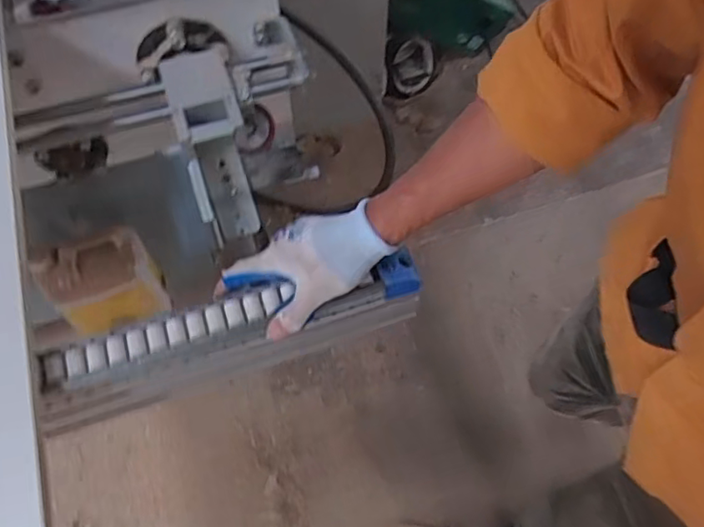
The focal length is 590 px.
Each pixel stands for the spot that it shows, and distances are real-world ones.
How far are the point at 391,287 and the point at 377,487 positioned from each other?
845 millimetres

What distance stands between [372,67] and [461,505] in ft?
3.957

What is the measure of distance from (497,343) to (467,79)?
86.3 cm

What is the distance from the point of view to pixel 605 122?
1.425 feet

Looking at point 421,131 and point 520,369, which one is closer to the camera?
point 520,369

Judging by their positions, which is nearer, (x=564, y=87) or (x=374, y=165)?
(x=564, y=87)

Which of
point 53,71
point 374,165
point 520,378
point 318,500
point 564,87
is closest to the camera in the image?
point 564,87

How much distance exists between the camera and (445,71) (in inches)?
72.10

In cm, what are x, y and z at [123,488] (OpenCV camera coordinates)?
(-48.2, 47.5, 124.9)

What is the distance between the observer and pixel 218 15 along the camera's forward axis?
803 millimetres

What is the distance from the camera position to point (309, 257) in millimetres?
516

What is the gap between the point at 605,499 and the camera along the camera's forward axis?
70.6cm

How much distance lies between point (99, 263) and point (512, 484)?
3.074ft

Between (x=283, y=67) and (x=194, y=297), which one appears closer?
(x=283, y=67)

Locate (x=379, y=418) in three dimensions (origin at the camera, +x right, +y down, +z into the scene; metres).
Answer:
(0.062, 0.354, 1.352)

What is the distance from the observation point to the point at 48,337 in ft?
4.162

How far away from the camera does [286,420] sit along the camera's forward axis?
1.332 m

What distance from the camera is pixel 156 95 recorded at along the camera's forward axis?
0.801m

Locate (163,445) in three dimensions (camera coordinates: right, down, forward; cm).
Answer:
(-41.0, 39.7, 128.8)

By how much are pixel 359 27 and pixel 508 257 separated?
0.758m

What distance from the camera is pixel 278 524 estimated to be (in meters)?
1.217

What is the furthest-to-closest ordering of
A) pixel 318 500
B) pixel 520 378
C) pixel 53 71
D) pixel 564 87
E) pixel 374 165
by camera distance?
pixel 374 165
pixel 520 378
pixel 318 500
pixel 53 71
pixel 564 87

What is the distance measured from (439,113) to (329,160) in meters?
0.371
